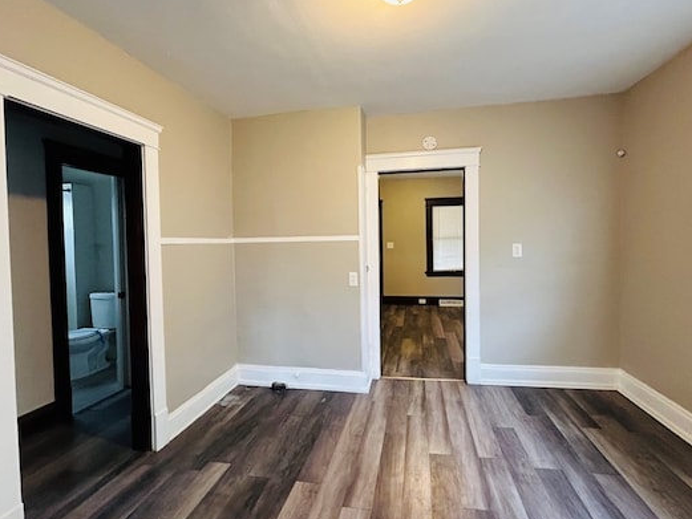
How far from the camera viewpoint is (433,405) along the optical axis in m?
2.95

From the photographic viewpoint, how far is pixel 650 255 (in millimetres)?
2655

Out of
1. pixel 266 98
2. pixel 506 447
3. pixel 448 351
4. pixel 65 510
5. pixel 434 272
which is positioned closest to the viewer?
pixel 65 510

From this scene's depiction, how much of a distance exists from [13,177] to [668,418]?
494 centimetres

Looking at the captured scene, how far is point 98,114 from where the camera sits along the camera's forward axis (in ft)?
6.50

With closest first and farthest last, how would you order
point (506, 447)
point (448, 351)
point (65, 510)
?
point (65, 510)
point (506, 447)
point (448, 351)

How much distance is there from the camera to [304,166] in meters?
3.25

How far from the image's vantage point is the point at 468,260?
3.32 meters

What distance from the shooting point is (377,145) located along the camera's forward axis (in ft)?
11.4

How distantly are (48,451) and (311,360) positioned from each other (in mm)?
1909

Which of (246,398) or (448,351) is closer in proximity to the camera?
(246,398)

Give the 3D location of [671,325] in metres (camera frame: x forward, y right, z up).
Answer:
(2.46, 2.29, -0.46)

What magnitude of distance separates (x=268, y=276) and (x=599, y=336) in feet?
9.95

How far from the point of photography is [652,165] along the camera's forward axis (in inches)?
102

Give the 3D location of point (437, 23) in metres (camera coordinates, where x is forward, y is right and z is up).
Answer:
(1.90, 0.50, 1.29)

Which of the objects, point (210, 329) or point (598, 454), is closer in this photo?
point (598, 454)

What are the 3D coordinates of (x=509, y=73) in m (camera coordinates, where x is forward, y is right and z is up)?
(2.53, 1.20, 1.36)

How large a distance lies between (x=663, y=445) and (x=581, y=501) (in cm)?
94

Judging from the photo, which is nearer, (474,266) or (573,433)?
(573,433)

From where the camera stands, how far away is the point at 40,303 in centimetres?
276

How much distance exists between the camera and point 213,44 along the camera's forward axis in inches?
82.1

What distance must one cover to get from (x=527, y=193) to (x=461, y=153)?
700 mm

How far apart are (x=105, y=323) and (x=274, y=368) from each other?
2.15 metres
